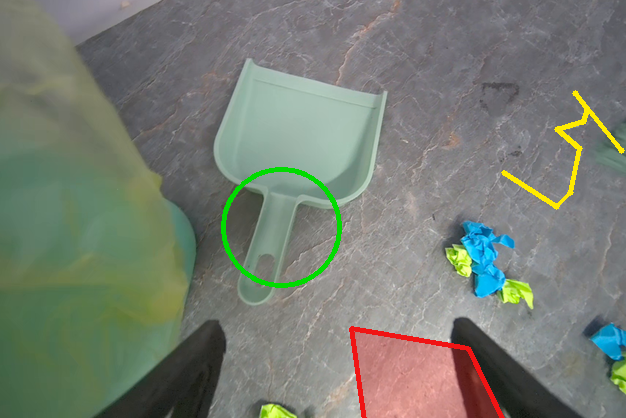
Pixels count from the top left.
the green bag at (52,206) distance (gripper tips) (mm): 94
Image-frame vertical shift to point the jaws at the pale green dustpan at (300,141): up
